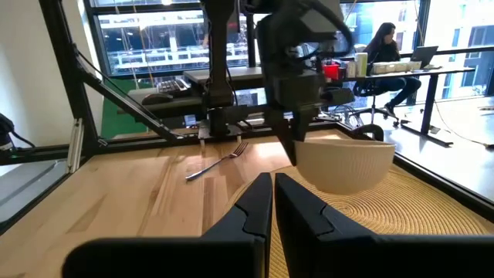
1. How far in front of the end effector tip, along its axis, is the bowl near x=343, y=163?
approximately 18.1cm
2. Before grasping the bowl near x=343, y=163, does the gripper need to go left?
no
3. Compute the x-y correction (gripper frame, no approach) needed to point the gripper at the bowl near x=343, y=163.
right 10.2cm / down 7.9cm
